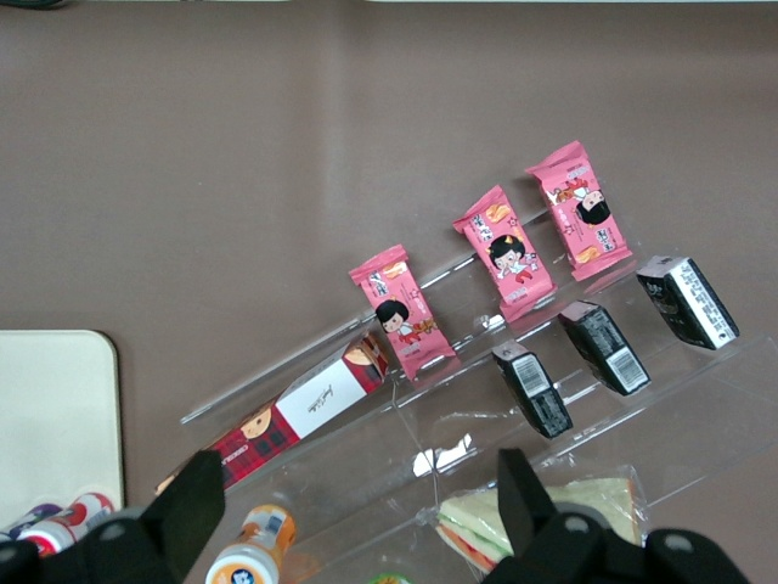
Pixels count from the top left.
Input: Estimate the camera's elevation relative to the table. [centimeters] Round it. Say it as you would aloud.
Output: fifty-one centimetres
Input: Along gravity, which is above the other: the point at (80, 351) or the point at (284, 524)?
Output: the point at (284, 524)
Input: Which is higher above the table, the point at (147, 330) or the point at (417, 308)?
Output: the point at (417, 308)
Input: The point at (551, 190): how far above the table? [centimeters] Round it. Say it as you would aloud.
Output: seven centimetres
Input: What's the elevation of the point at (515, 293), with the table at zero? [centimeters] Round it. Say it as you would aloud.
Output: six centimetres
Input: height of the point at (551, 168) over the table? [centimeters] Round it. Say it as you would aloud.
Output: six centimetres
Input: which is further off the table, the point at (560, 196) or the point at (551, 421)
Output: the point at (551, 421)
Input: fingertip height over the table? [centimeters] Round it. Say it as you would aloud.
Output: thirty-six centimetres
